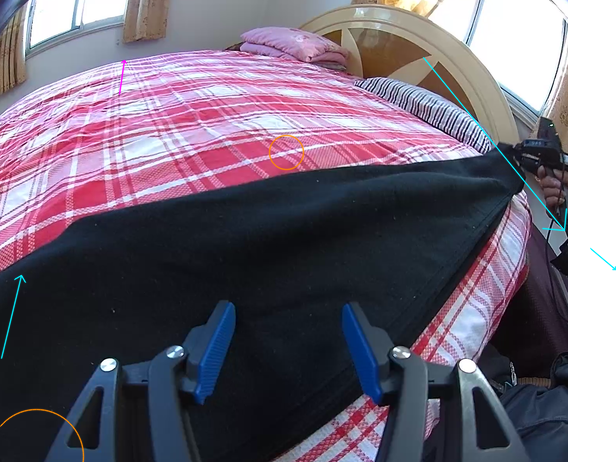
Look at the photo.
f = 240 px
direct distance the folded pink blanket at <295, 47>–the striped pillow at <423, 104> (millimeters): 642
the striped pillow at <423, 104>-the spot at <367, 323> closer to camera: spot at <367, 323>
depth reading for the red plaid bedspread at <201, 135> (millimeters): 234
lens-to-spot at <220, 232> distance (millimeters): 133
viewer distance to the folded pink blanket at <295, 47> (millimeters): 875
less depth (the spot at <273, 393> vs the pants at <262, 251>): spot at <273, 393>
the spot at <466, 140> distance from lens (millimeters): 548
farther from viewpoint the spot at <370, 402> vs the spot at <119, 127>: spot at <119, 127>
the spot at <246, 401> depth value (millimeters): 85
